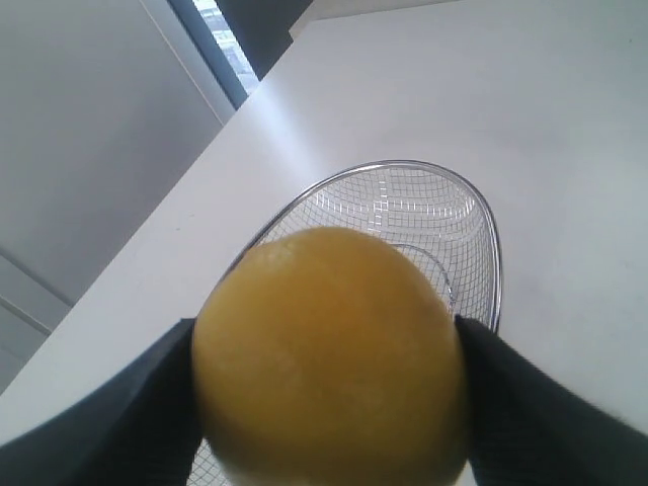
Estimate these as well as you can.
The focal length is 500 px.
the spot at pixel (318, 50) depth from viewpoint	0.823 meters
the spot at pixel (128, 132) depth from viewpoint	0.989 meters
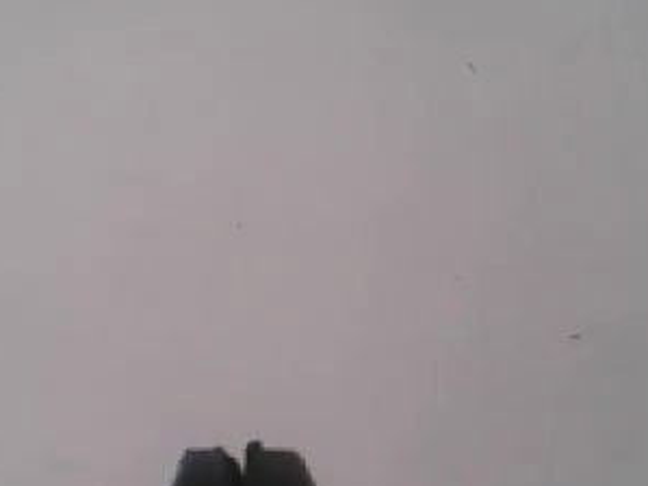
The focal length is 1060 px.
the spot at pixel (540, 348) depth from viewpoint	0.296 meters
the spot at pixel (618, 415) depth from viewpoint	0.279 meters
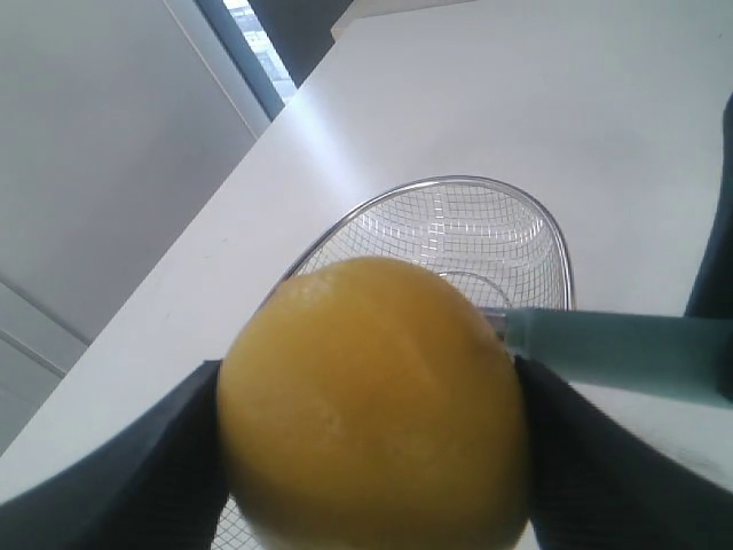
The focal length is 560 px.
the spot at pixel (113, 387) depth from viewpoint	0.540 meters
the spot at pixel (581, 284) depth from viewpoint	0.383 meters
